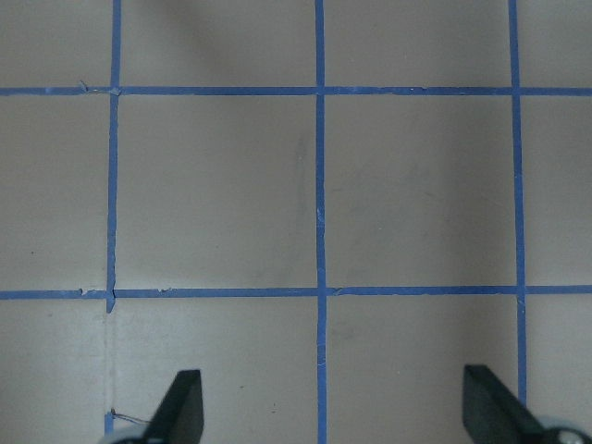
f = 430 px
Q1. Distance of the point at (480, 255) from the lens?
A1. 0.514 m

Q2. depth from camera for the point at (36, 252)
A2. 0.501 m

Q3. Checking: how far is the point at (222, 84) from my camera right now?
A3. 0.512 m

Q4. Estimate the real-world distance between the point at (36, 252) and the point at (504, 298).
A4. 0.555 m

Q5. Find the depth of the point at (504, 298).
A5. 0.513 m

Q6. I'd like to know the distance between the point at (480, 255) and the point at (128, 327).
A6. 0.425 m

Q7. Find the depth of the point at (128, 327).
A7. 0.502 m

